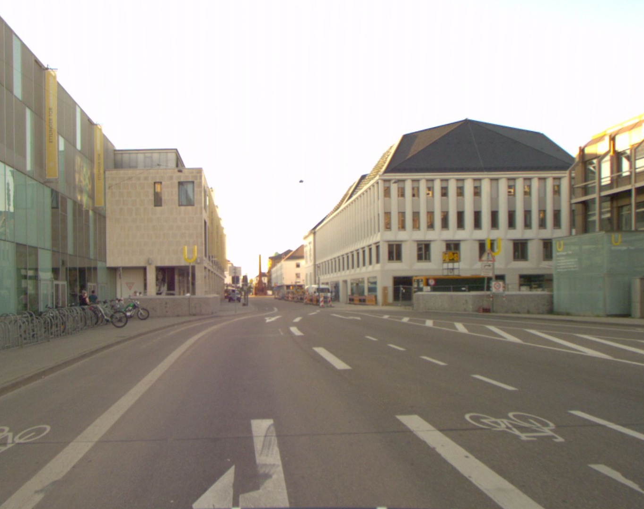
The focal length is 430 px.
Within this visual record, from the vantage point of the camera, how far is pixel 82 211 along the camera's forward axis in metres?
40.1

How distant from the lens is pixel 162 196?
1651 inches

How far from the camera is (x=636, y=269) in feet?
77.9

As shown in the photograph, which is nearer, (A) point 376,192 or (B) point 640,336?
(B) point 640,336

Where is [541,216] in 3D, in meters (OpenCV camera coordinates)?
(21.02, -3.52, 49.06)

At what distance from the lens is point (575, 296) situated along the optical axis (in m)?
25.3

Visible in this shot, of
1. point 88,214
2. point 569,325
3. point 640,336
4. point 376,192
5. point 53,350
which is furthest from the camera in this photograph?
point 376,192

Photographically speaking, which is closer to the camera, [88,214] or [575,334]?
[575,334]

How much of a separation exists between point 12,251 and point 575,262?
31.1 metres

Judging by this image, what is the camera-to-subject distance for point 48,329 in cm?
1197

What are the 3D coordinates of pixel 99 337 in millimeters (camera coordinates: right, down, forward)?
(-7821, 2869, 13634)

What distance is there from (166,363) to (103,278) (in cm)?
3448

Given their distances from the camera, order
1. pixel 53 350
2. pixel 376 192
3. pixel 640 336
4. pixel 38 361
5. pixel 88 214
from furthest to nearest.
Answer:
1. pixel 376 192
2. pixel 88 214
3. pixel 640 336
4. pixel 53 350
5. pixel 38 361

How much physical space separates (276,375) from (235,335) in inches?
284

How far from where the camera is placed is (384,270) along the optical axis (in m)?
45.6

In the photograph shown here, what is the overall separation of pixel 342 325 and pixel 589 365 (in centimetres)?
960

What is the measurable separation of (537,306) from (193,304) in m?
19.6

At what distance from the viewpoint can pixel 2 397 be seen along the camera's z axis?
5704mm

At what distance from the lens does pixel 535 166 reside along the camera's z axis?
49735mm

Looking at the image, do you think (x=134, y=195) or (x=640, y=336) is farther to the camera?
(x=134, y=195)

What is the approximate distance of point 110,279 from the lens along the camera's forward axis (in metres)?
43.2

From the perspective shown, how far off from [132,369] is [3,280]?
1922 cm

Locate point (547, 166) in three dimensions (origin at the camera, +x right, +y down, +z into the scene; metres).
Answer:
(21.63, -8.52, 49.66)
